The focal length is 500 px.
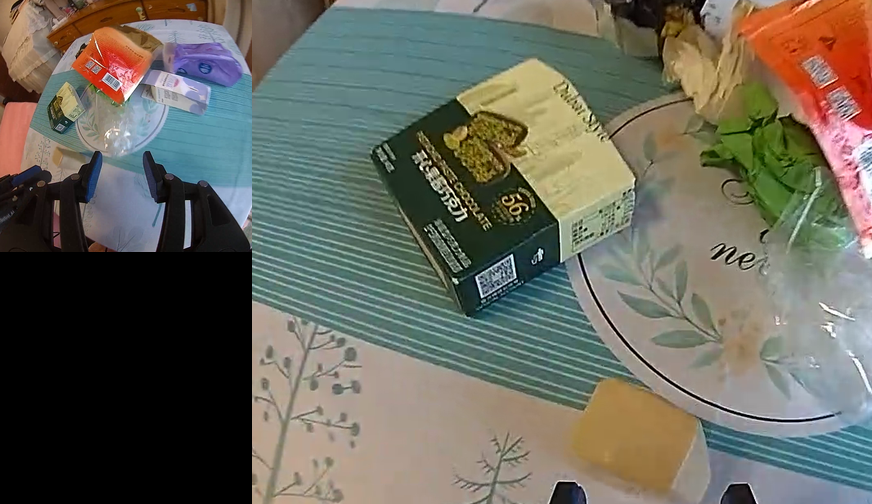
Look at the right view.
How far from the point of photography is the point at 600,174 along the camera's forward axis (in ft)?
0.701

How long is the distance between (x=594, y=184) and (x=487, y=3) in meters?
0.213

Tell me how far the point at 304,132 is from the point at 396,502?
21.9cm

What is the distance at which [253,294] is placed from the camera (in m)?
0.221

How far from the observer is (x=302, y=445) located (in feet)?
0.607

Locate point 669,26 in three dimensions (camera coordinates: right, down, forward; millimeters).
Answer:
(54, -130, 260)

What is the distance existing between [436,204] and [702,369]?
5.19 inches

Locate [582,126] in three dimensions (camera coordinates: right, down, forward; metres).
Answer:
(0.008, -0.057, 0.224)

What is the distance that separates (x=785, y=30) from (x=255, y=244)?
27.0 cm

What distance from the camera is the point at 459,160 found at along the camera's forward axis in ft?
0.712

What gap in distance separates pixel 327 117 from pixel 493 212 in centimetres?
15.6

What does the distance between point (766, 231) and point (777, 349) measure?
0.205 ft

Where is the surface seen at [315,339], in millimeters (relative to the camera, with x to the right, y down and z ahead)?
(-113, 34, 209)

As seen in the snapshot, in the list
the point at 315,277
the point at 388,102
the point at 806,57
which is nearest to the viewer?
the point at 806,57

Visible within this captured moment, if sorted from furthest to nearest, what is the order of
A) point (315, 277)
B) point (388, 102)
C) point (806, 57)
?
point (388, 102), point (315, 277), point (806, 57)

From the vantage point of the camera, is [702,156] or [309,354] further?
[702,156]

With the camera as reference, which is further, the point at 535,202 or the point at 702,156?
the point at 702,156

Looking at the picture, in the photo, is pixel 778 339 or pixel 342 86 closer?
pixel 778 339

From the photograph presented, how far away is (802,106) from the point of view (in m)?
0.177

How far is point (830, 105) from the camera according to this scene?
0.587 ft

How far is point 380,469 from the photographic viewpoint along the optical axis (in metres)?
0.181

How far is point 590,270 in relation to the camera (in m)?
0.224

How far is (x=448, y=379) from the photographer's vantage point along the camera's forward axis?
199 mm
